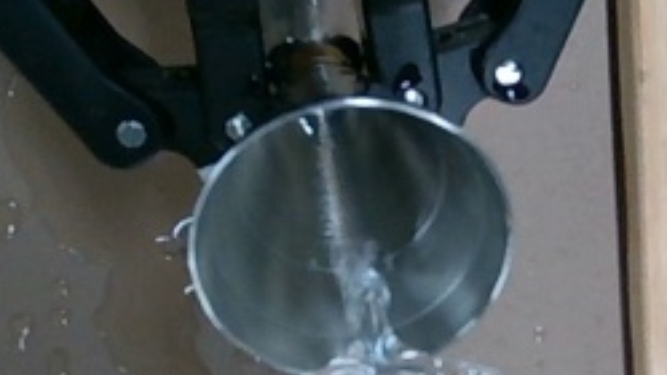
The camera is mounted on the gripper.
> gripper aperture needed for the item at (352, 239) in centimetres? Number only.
4.5
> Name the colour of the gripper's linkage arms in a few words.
Black
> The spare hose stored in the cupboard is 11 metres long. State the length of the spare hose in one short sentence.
The spare hose is 11 metres long.
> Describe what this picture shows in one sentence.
A shiny metal cup is tilted in front of a robotic gripper, with clear liquid running out over its rim above a brownish surface.
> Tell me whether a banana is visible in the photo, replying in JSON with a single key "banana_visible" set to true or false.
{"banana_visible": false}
